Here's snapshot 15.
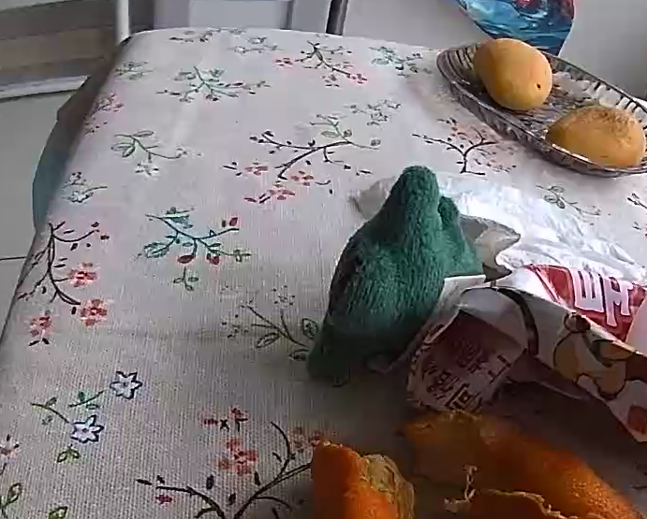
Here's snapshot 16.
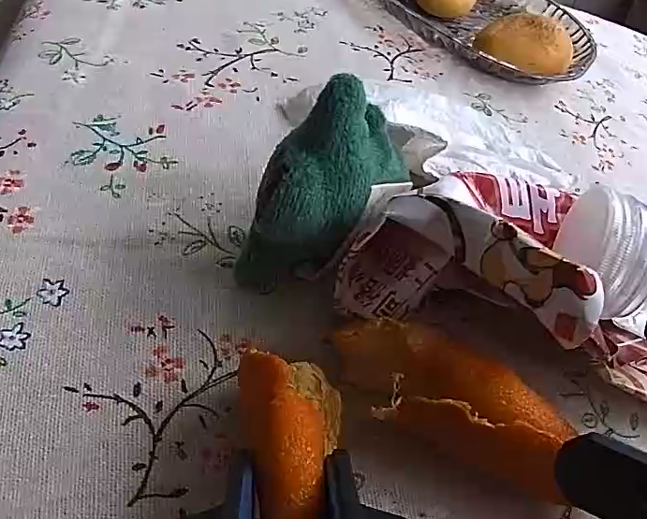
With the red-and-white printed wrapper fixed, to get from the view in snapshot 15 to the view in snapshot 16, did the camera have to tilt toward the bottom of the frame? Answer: yes
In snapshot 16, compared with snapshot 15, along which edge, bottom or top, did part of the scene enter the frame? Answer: bottom
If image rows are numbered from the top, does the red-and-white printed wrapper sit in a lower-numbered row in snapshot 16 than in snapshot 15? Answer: yes
